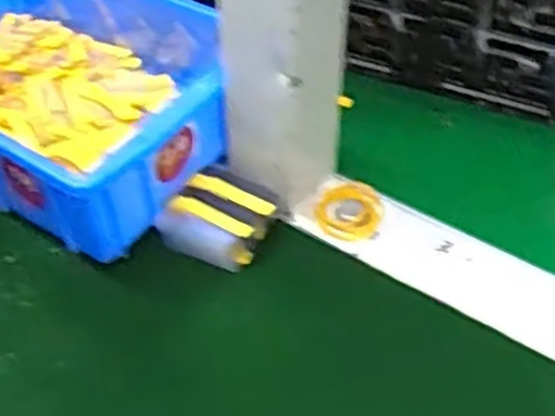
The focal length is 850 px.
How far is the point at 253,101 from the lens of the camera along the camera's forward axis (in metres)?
0.388

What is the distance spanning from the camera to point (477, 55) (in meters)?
0.455

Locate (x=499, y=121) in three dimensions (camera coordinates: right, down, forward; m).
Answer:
(0.126, -0.049, 0.479)

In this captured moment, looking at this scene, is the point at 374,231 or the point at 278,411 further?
the point at 374,231

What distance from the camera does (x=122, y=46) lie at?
1.643ft

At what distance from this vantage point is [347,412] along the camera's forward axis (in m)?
0.349

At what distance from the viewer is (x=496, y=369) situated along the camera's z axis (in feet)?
1.178

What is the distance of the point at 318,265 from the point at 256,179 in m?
0.052

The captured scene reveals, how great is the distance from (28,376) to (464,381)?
0.181 m

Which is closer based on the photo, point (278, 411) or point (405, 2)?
point (278, 411)

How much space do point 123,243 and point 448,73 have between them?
0.211m

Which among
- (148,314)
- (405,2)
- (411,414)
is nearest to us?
(411,414)

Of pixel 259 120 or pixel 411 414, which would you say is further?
pixel 259 120

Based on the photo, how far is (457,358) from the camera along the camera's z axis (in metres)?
0.361

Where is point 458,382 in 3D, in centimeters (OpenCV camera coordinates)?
(7.5, 7.2, 35.3)

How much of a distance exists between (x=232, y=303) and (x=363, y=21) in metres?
0.188

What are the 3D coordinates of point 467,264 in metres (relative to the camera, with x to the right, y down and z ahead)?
(0.091, 0.027, 0.407)

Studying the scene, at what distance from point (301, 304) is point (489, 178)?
19.3 centimetres

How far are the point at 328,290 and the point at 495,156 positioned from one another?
17.0cm

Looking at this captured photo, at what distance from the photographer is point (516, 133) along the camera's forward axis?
48.5 cm

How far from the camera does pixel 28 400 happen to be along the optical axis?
0.356 meters

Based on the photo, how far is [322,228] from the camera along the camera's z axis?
0.419 meters

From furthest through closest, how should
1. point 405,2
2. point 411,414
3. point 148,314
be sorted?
1. point 405,2
2. point 148,314
3. point 411,414
